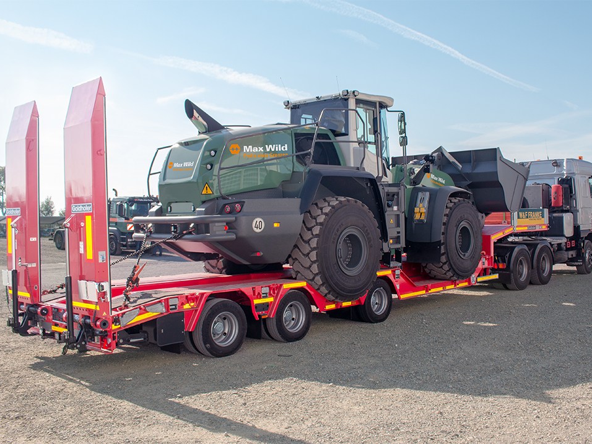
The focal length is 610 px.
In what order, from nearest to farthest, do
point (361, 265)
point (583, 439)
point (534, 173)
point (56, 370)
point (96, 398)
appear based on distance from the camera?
point (583, 439), point (96, 398), point (56, 370), point (361, 265), point (534, 173)

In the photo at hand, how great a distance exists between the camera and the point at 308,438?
467 cm

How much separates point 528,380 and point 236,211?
388cm

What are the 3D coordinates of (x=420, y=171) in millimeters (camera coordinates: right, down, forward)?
(2252, -917, 10995)

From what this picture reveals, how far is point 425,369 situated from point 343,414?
1.73m

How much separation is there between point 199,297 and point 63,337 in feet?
5.04

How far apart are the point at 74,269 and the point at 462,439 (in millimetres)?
4336

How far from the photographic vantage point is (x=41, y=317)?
723cm

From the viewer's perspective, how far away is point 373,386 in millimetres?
6044

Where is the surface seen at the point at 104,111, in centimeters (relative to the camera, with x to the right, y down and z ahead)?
(-198, -114, 633)

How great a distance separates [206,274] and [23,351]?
2873 mm

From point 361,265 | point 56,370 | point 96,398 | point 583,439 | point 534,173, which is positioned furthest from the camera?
point 534,173

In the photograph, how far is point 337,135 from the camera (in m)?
9.53

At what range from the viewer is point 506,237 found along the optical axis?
46.1ft

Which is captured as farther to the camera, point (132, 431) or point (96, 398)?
point (96, 398)

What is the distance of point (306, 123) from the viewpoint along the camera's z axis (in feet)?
33.0

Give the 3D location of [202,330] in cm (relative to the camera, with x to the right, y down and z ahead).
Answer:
(-108, 126, 708)

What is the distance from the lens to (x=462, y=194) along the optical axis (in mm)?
11472

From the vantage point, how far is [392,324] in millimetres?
9315

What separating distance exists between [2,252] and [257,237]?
24641 mm

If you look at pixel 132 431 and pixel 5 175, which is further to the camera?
pixel 5 175

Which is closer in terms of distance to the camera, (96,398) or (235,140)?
(96,398)

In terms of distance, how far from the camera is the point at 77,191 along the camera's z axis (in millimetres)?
6545
